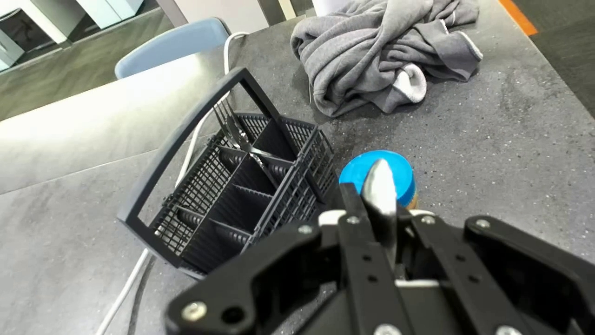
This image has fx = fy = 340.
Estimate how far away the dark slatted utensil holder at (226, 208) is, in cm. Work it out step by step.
Physical span ≈ 22.5 cm
Edges: (172, 264), (290, 118)
Span in the image = √((290 - 172)² + (264 - 118)²) = 188 px
Depth = focal length × physical span / span in the image = 340 × 22.5 / 188 = 40.7 cm
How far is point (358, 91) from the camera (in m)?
0.538
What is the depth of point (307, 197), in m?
0.428
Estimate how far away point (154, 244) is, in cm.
34.6
